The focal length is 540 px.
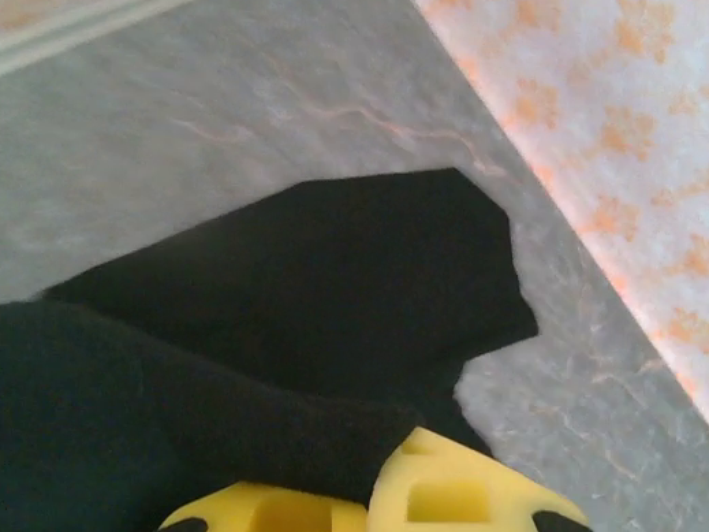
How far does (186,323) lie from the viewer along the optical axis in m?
0.38

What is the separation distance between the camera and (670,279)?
0.53m

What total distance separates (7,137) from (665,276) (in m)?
0.59

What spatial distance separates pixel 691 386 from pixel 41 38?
699mm

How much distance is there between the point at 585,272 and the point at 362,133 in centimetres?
27.7

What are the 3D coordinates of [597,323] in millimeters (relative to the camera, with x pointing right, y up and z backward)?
(252, -59, -551)

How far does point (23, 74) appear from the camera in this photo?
0.39 m

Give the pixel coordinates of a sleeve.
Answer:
(384,281)

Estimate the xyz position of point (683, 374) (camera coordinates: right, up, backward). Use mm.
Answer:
(358, -117, -575)

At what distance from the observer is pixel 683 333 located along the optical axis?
555 mm

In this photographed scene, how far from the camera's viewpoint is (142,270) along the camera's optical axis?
1.266 ft

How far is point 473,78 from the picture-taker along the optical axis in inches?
21.78

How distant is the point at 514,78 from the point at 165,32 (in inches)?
12.95

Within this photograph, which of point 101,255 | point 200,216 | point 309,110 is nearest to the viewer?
point 101,255

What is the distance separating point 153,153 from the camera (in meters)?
0.42

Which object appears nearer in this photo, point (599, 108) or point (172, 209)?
point (172, 209)

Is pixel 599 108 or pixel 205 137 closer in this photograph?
pixel 205 137

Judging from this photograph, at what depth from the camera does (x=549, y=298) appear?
534 mm
